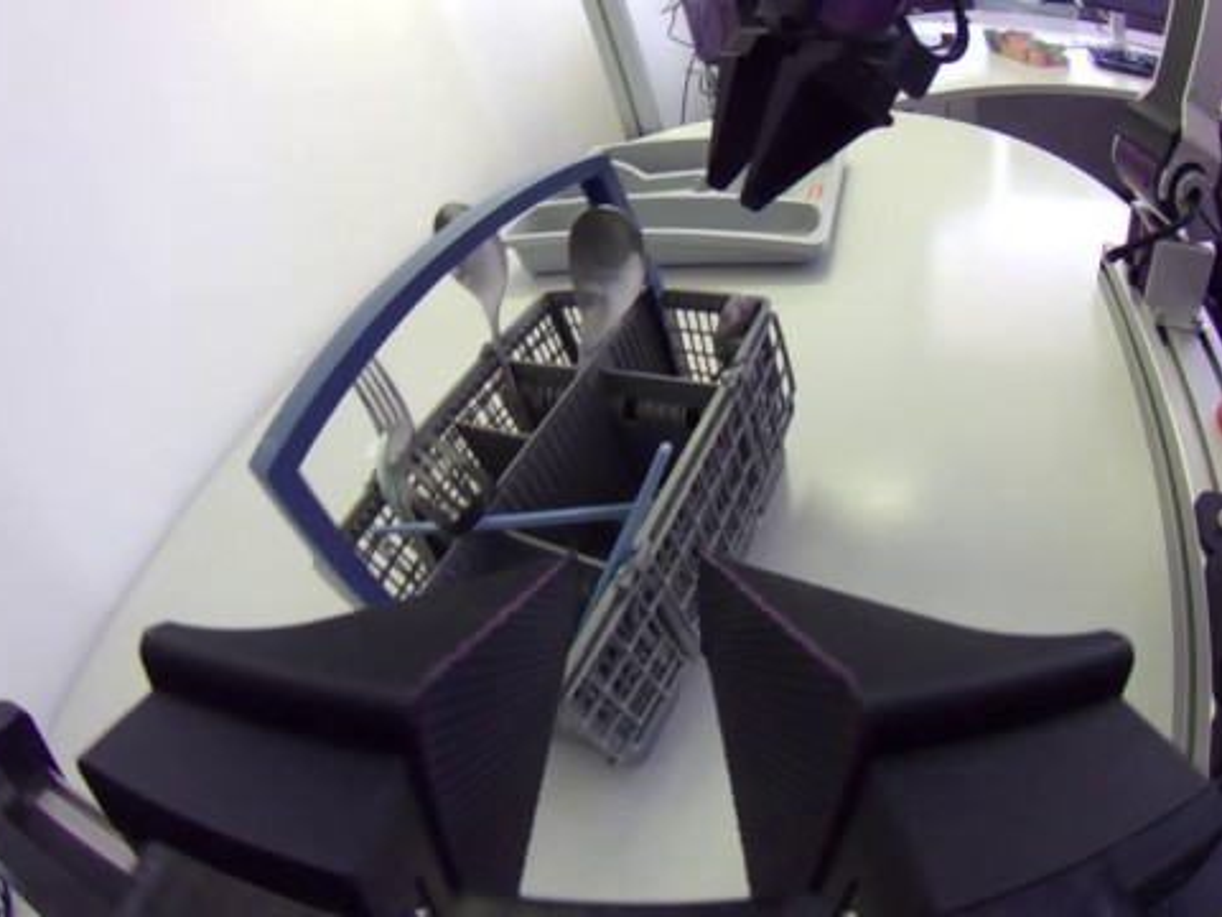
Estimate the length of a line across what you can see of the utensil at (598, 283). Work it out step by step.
Real size ≈ 3.5 cm
Endpoints: (573, 287), (644, 278)
Size in the image = sqrt((644 - 573)^2 + (287 - 278)^2) = 72 px
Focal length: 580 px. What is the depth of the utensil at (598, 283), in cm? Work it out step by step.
Depth = focal length * real size / size in the image = 580 * 3.5 / 72 = 28.2 cm
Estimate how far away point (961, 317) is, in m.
0.406
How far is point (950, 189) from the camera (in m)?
0.555
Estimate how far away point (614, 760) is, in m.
0.243
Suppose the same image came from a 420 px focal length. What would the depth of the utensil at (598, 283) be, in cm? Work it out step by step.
Depth = focal length * real size / size in the image = 420 * 3.5 / 72 = 20.4 cm
